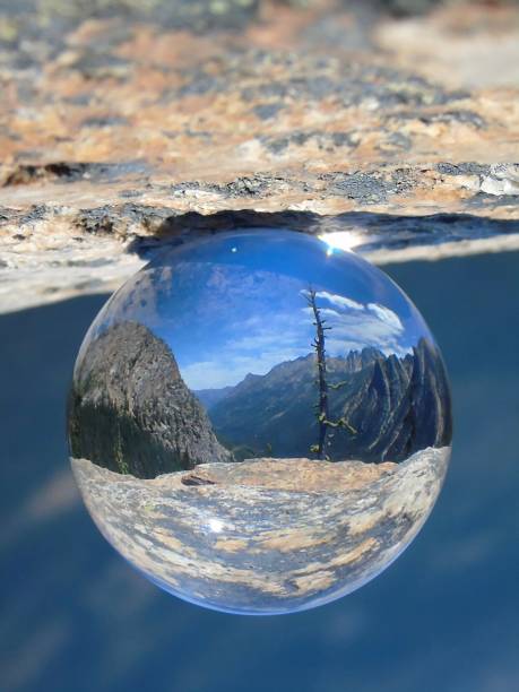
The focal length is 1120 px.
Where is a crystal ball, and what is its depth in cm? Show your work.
Position in the image: (258, 422)
Edges: (173, 249), (343, 595)
Apparent size = √((343 − 173)² + (595 − 249)²) = 386 px
Actual size ≈ 8.0 cm
Depth = focal length × actual size / apparent size = 1120 × 8.0 / 386 = 23.2 cm
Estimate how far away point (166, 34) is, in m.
0.172
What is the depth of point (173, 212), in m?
0.244
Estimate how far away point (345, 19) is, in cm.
16.9
